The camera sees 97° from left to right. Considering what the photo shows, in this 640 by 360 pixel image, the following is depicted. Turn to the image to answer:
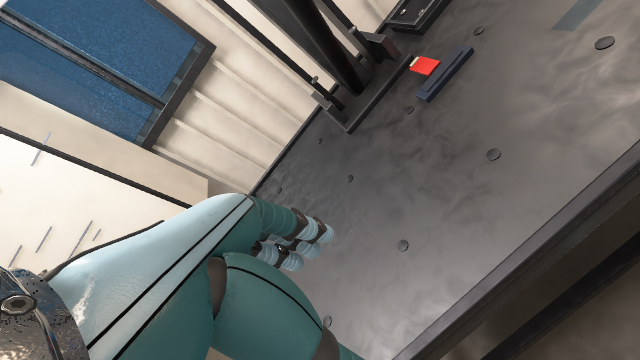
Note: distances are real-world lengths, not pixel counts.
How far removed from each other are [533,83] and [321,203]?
655 millimetres

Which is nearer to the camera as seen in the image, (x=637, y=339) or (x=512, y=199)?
(x=512, y=199)

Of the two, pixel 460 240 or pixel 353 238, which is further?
pixel 353 238

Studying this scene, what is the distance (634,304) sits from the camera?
0.933 metres

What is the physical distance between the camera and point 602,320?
0.968 metres

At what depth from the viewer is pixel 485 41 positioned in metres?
0.776

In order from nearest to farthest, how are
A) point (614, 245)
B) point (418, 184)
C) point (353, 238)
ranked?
point (418, 184)
point (353, 238)
point (614, 245)

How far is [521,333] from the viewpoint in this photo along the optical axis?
0.895 m

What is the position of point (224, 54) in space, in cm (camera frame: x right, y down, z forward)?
(-79.1, -103.9, 236.7)

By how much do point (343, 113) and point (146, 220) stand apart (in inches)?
73.00

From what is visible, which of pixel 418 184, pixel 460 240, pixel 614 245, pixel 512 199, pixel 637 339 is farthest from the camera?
pixel 614 245

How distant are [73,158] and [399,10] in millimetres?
2045

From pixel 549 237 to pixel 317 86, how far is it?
0.812 metres

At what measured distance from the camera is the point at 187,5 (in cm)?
213.3

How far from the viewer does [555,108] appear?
56.3cm

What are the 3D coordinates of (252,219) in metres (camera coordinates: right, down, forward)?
(-0.025, 0.015, 0.106)

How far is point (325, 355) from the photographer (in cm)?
8.3

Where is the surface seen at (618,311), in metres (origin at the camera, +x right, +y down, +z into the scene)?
(0.993, 0.437, 0.951)

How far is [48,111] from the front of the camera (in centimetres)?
199.1

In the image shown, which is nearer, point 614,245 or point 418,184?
point 418,184

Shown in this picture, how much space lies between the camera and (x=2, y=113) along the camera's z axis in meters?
1.706

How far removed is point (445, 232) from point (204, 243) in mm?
620

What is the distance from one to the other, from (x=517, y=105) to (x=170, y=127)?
2598 millimetres
